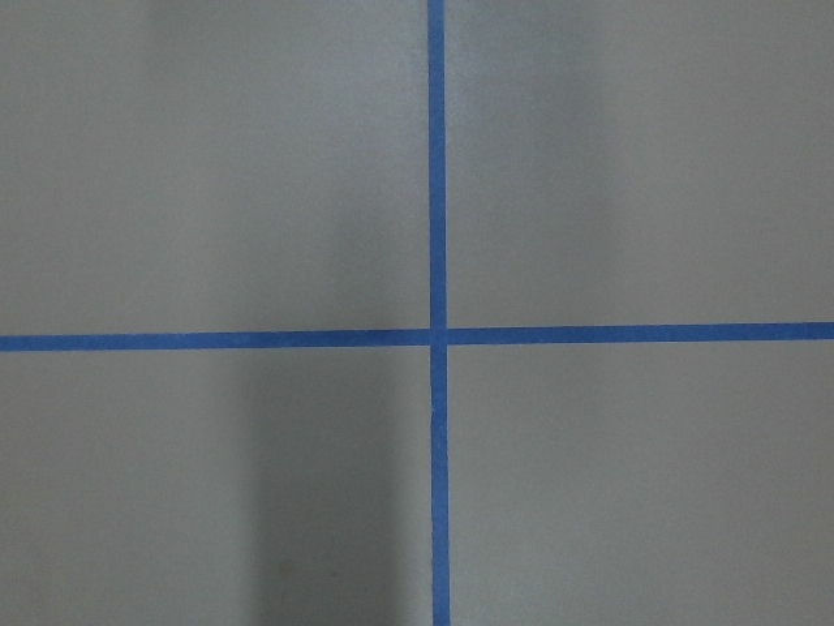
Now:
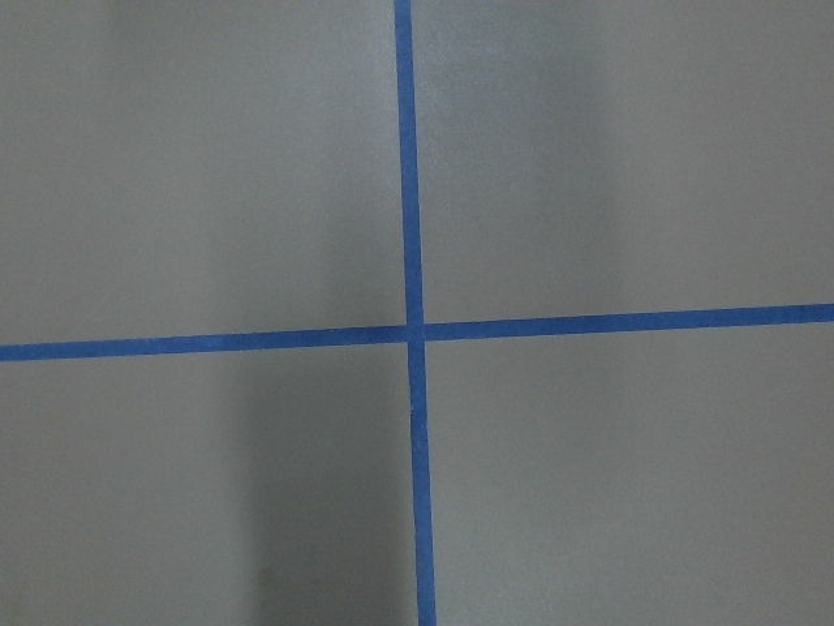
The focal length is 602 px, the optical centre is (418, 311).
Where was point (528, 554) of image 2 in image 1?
[540, 554]
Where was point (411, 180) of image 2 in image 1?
[438, 188]
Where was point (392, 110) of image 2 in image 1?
[423, 119]
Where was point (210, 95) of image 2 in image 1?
[245, 98]
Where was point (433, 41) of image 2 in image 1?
[464, 53]
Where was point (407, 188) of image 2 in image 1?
[434, 196]
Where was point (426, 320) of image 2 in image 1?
[449, 324]
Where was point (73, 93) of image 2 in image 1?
[110, 91]
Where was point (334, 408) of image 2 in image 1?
[357, 407]
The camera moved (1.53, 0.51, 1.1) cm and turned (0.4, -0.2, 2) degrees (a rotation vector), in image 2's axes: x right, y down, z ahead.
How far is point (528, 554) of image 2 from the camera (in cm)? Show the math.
In image 1: (540, 554)
Lens distortion: small
Corrected for the turn = (540, 554) rotated by (-0.4, 0.2, -2) degrees = (551, 555)
Shift in x = 551 - 528 = 23 px
Pixels from centre = 551 - 418 = 133 px
Depth = (focal length * move right - pixels from centre * move ahead) / shift = (602 * 1.53 - 133 * 1.1) / 23 = (921.06 - 146.3) / 23 = 774.76 / 23 = 33.7 cm
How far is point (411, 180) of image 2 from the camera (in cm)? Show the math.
In image 1: (438, 188)
Lens distortion: small
Corrected for the turn = (438, 188) rotated by (-0.4, 0.2, -2) degrees = (436, 192)
Shift in x = 436 - 411 = 25 px
Pixels from centre = 436 - 418 = 18 px
Depth = (focal length * move right - pixels from centre * move ahead) / shift = (602 * 1.53 - 18 * 1.1) / 25 = (921.06 - 19.8) / 25 = 901.26 / 25 = 36.1 cm
